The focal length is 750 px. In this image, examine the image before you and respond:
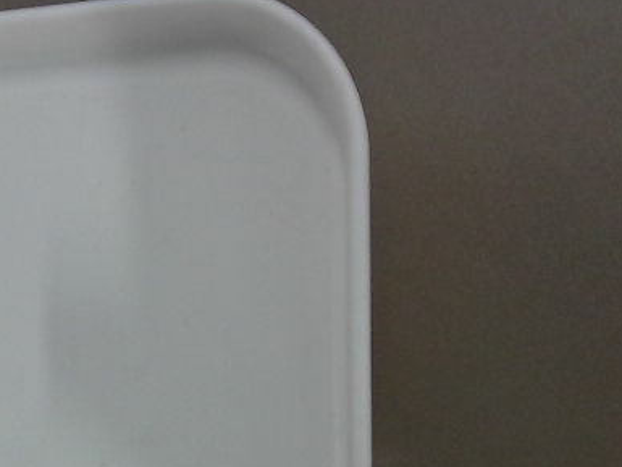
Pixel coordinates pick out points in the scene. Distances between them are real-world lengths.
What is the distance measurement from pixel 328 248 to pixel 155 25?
0.235 ft

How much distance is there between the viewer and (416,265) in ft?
0.63

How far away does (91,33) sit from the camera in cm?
19.1

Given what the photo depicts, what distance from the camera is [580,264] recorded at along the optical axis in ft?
0.60

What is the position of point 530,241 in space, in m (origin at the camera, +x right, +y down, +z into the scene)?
(0.055, 0.002, 0.187)

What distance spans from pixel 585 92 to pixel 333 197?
0.220 ft

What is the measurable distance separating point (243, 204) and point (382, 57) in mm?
54

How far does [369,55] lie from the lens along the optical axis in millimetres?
197

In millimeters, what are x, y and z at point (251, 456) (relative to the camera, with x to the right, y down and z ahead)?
(-15, 55, 186)

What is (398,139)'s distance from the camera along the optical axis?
19.4 cm

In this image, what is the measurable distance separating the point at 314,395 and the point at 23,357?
0.261 ft

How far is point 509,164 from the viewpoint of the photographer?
0.19 m

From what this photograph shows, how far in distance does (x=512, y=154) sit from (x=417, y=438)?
76 mm

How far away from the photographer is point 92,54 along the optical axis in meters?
0.20

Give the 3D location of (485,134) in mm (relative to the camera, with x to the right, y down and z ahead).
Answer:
(44, -25, 189)

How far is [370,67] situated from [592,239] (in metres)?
0.07

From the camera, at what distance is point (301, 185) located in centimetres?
18.6

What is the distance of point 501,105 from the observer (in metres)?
0.19
